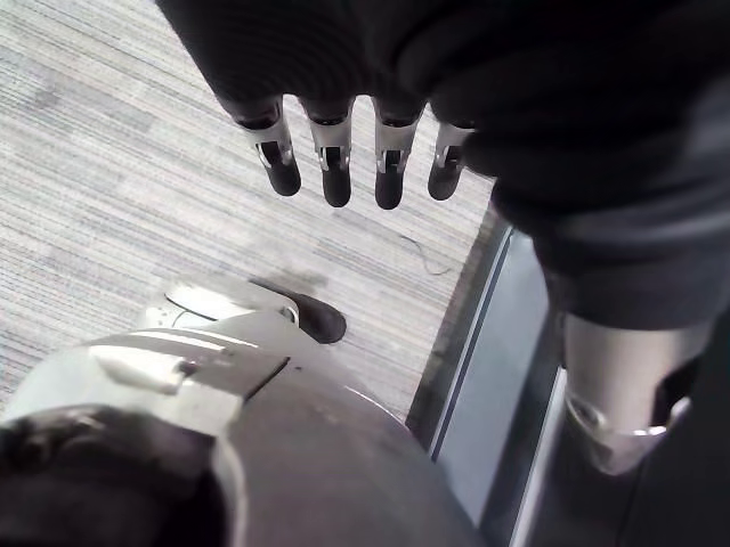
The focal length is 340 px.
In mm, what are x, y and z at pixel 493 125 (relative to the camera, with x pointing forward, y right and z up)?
(61, 21, 28)

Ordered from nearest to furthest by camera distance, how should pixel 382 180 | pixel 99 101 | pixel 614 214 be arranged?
pixel 614 214 → pixel 382 180 → pixel 99 101

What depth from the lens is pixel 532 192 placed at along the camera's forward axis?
6.3 cm

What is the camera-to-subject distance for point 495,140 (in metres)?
0.063

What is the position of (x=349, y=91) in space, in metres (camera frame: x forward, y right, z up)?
(0.090, -0.007, 0.050)

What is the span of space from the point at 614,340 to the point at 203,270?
585 mm

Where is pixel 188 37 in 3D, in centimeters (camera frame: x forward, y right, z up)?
(7.6, -4.1, 5.4)

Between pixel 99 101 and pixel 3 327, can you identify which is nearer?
pixel 3 327

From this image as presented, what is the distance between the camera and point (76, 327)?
0.516 metres

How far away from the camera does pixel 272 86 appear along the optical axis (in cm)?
9.1

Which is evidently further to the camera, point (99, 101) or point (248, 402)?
point (99, 101)

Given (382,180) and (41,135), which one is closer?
(382,180)

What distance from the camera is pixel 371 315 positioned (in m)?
0.604

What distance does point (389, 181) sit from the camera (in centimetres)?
17.6

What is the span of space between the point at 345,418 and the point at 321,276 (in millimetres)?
477

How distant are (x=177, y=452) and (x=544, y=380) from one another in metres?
0.524

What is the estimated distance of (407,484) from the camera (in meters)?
0.118

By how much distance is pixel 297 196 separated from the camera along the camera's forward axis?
597 mm

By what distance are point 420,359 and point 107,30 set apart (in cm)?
75.1

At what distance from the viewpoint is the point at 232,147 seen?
0.581 meters

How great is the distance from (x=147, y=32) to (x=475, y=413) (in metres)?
0.792

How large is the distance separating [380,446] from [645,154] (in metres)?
0.113

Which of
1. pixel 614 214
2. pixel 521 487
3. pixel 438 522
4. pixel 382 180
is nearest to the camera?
pixel 614 214
